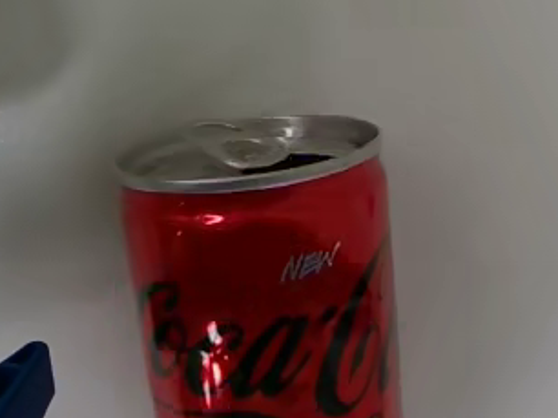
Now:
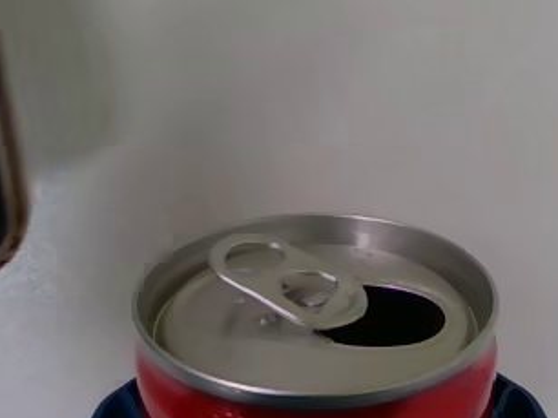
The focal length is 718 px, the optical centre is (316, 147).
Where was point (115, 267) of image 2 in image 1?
[80, 190]
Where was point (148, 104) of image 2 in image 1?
[105, 27]
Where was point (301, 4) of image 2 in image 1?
out of view
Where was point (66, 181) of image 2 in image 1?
[27, 104]
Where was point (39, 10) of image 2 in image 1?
out of view
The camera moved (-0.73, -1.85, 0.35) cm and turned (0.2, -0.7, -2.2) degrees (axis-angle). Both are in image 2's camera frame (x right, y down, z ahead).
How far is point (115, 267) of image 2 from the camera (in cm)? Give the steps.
Match in image 1: (80, 190)
Lens distortion: small
Without the rotation = (80, 190) rotated by (-0.2, 0.7, 2.2) degrees = (88, 183)
Shift in y = 183 − 267 = -84 px
Pixels from centre = 183 − 147 = 36 px
Depth = (focal length × move down − pixels from centre × move ahead) / shift = (718 × (-1.85) − 36 × 0.35) / (-84) = (-1328.3 − 12.6) / (-84) = -1340.9 / (-84) = 16.0 cm
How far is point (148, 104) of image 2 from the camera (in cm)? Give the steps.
Match in image 1: (105, 27)
Lens distortion: small
Without the rotation = (105, 27) rotated by (-0.2, 0.7, 2.2) degrees = (119, 22)
Shift in y = 22 − 104 = -82 px
Pixels from centre = 22 − 147 = -125 px
Depth = (focal length × move down − pixels from centre × move ahead) / shift = (718 × (-1.85) − (-125) × 0.35) / (-82) = (-1328.3 − (-43.75)) / (-82) = -1284.55 / (-82) = 15.7 cm
